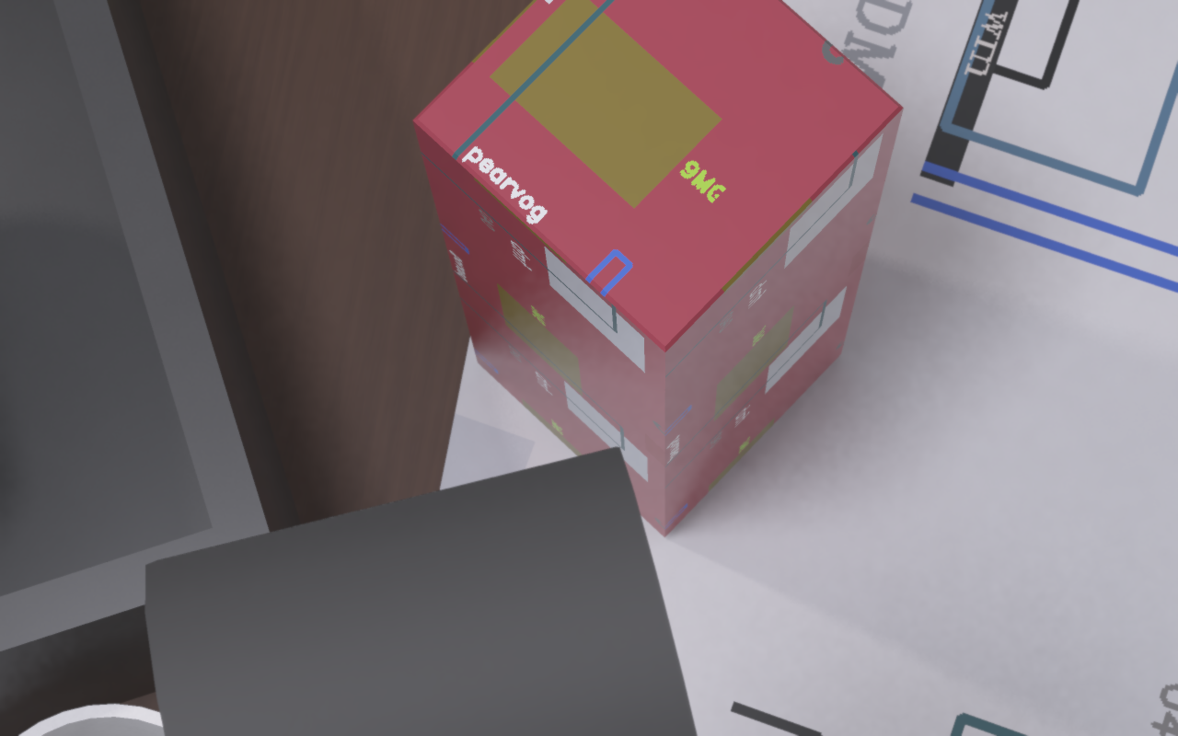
- the box at (659, 223) z distance from camera (mm): 596
- pixel (1079, 489) depth estimate (mm): 803
- camera range to pixel (176, 303) (mm): 696
- pixel (872, 10) camera distance (mm): 834
- camera-to-pixel (177, 546) distance (mm): 683
